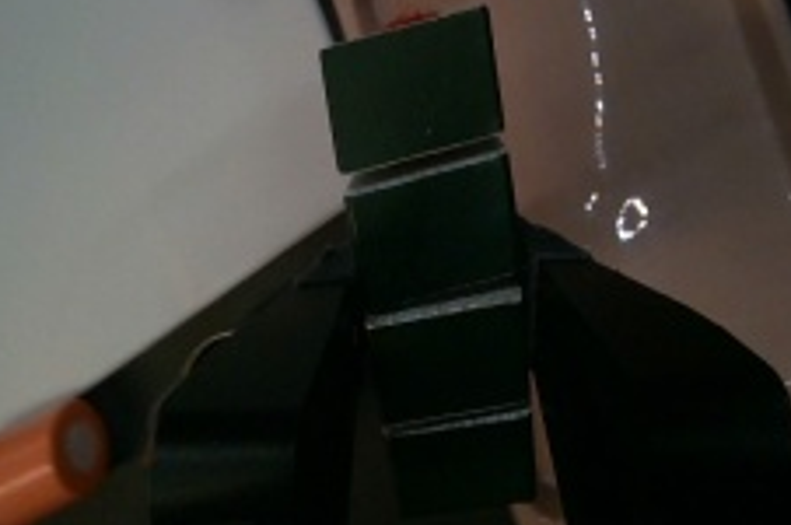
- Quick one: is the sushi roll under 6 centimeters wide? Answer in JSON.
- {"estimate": true}
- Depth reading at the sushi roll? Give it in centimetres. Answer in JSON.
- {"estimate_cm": 11.1}
